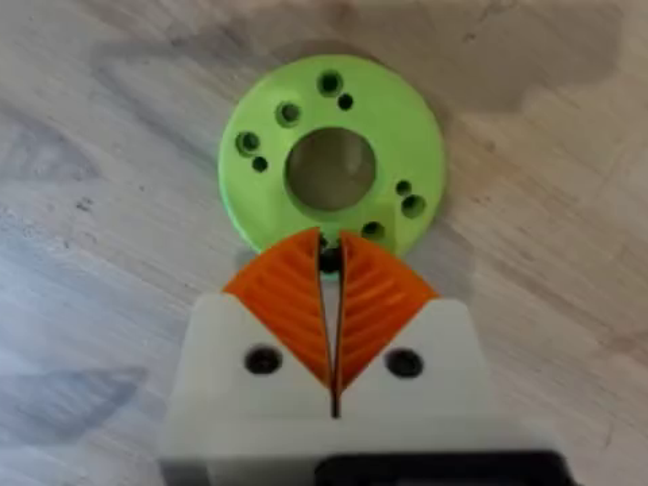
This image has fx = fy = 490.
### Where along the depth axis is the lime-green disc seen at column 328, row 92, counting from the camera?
about 19.6 centimeters

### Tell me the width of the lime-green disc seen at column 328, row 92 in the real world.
about 8.9 centimeters

